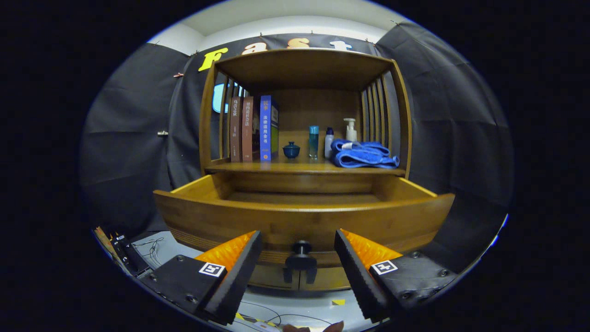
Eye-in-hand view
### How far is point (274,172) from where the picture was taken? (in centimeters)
35.7cm

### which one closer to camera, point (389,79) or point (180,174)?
Point (389,79)

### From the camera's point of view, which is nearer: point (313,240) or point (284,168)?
Point (313,240)

